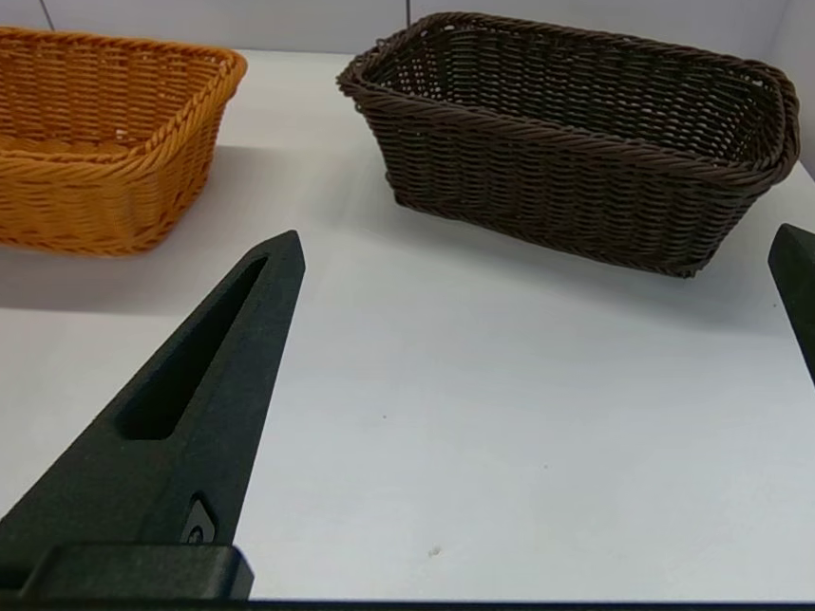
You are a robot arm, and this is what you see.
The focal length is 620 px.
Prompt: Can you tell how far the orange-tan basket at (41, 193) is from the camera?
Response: Somewhere near 366 millimetres.

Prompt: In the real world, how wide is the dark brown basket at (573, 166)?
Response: 262 millimetres wide.

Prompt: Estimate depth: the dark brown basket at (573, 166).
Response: It's 363 millimetres away.

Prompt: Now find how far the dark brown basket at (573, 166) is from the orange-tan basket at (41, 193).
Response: About 320 millimetres apart.

